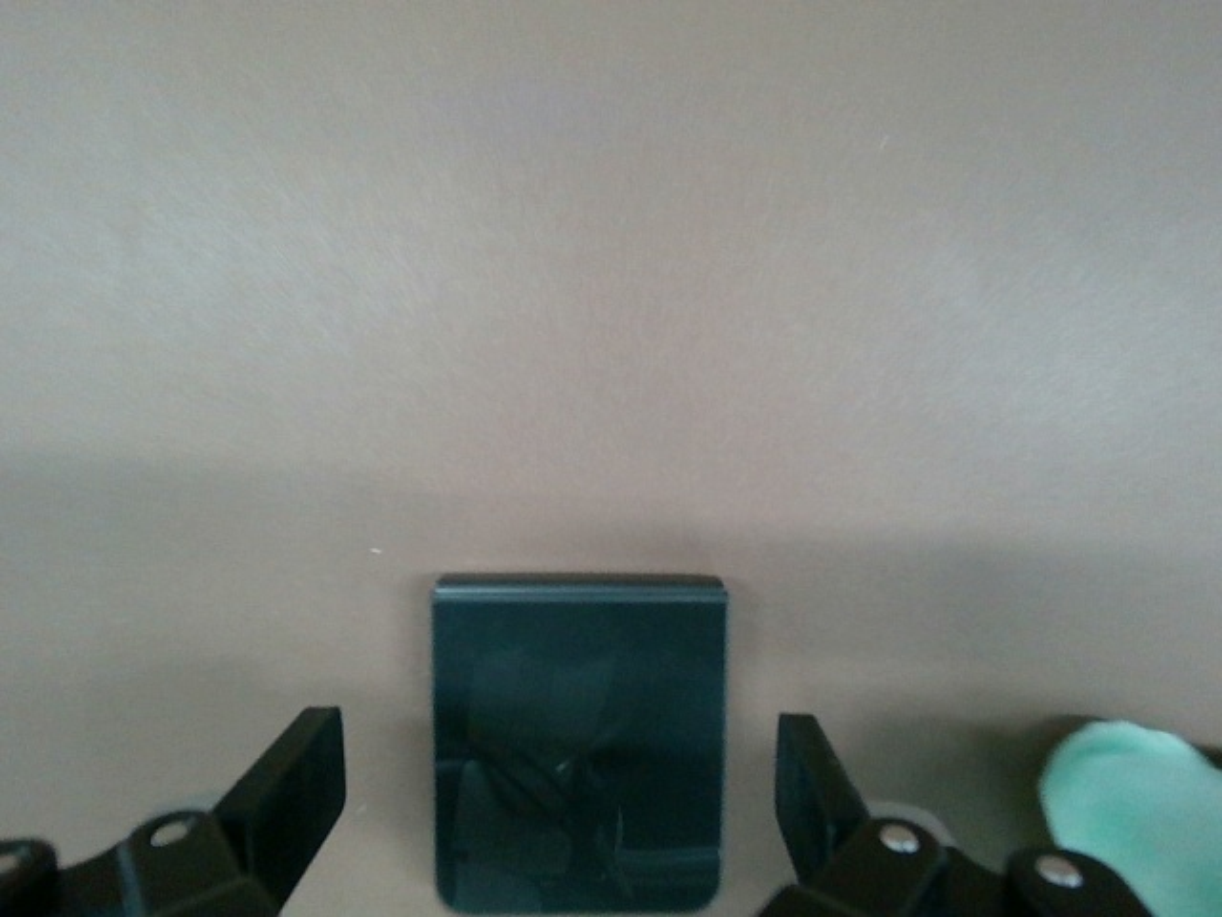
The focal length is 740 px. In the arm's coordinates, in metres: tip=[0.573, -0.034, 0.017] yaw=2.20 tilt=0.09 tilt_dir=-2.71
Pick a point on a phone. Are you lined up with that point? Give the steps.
Phone: at (577, 742)
Where the gripper would land: (570, 698)
Offset right in the image ≈ 0.002 m
Offset up in the image ≈ -0.011 m
Image right, in the arm's axes = (cos(yaw), sin(yaw)) = (cos(2.20), sin(2.20)) = (-0.589, 0.808)
Image up, in the arm's axes = (-sin(yaw), cos(yaw)) = (-0.808, -0.589)
Move = offset right × image right + offset up × image up = 0.002 × (-0.589, 0.808) + (-0.011) × (-0.808, -0.589) = (0.008, 0.008) m
Target = tip + move = (0.573, -0.034) + (0.008, 0.008) = (0.581, -0.026) m
Length of the move = √(0.008² + 0.008²) = 0.011 m
Lined up (within 0.02 m)? 0.011 < 0.02, so yes
